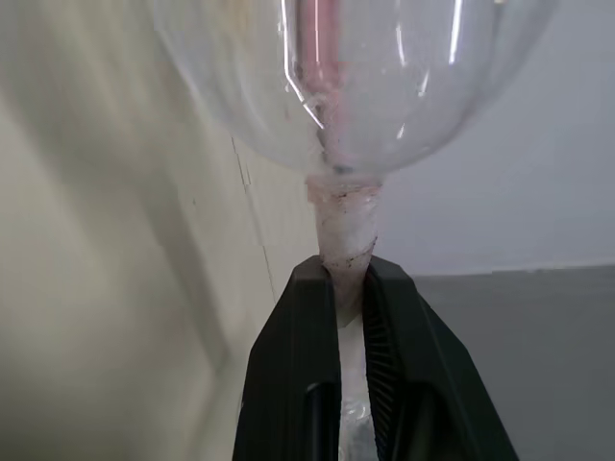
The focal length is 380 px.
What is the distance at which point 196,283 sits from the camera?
0.129m

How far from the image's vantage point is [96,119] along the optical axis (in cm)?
9.0

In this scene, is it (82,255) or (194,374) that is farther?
(194,374)

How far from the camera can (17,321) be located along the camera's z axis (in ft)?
0.224

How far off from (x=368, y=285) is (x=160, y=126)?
0.260 ft

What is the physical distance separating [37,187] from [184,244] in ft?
0.174

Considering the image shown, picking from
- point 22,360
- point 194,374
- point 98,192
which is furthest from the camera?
point 194,374

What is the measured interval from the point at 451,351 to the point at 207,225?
3.92 inches

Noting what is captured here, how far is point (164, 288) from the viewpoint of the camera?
0.111 m

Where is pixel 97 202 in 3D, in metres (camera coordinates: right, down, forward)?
(-0.048, -0.007, 0.088)

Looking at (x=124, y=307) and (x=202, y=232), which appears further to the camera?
(x=202, y=232)

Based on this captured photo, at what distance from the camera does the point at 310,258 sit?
8.6 cm

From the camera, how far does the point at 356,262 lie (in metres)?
0.081

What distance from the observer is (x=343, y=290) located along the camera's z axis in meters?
0.084

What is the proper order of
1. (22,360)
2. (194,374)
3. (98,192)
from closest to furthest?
(22,360) → (98,192) → (194,374)

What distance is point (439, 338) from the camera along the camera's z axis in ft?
0.215

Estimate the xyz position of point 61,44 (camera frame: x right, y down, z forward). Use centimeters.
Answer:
(-5.2, -4.1, 8.1)

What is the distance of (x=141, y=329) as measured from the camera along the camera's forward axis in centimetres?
10.0

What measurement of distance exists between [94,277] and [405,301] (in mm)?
69

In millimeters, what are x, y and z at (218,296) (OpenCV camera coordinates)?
(-32, 25, 145)

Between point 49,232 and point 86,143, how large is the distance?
0.92 inches

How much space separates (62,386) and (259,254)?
0.134m
